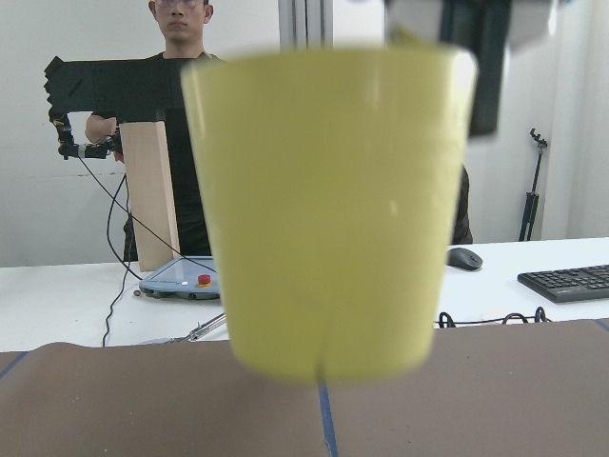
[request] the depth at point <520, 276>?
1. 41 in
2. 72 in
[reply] 1
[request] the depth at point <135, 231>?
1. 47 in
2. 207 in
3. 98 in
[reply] 1
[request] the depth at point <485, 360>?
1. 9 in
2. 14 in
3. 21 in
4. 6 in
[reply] 3
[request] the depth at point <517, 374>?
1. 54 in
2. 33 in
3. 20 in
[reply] 3
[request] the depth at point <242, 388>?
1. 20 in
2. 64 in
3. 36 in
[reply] 1
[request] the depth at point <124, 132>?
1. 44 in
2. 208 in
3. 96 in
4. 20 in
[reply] 1
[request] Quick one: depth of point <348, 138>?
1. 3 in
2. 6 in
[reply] 2
